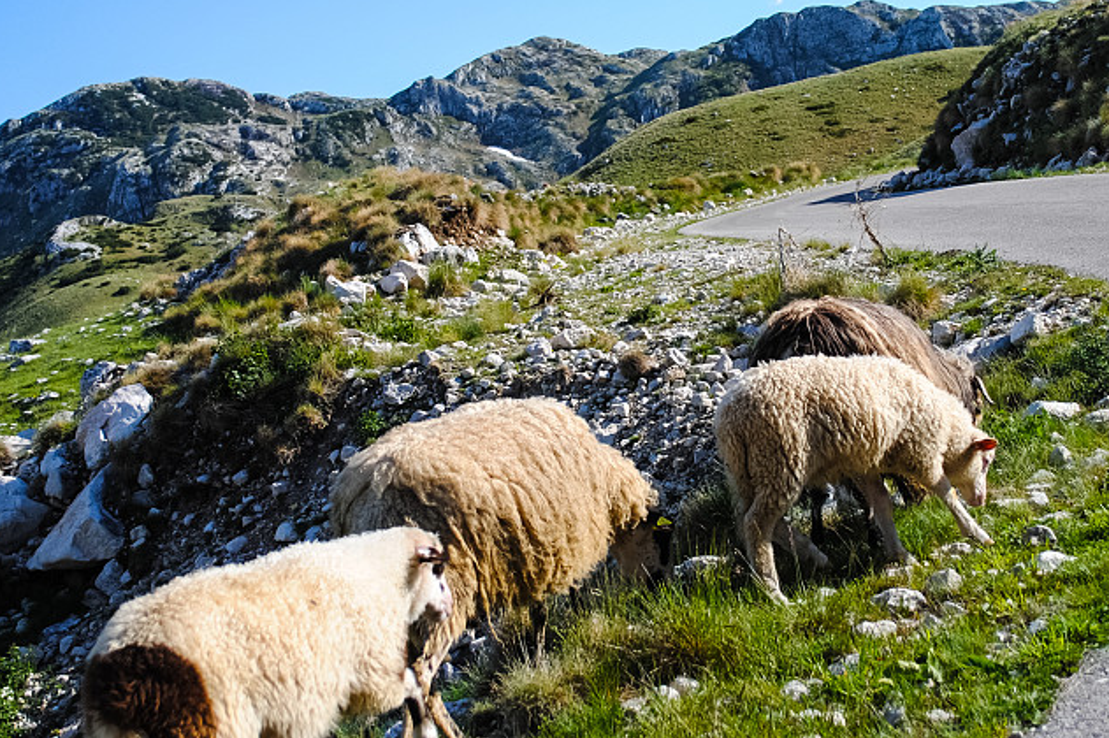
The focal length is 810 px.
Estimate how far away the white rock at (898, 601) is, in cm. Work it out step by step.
Endpoints: (874, 594), (925, 605)
Physical size ≈ 31.3 cm
Size in the image = √((925 - 874)² + (605 - 594)²) = 52 px
Distance from the camera = focal length · physical size / size in the image = 810 · 31.3 / 52 = 487.6 cm
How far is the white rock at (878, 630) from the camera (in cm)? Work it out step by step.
Endpoints: (853, 629), (898, 628)
Physical size ≈ 25.4 cm
Size in the image = √((898 - 853)² + (629 - 628)²) = 45 px
Distance from the camera = focal length · physical size / size in the image = 810 · 25.4 / 45 = 457.2 cm
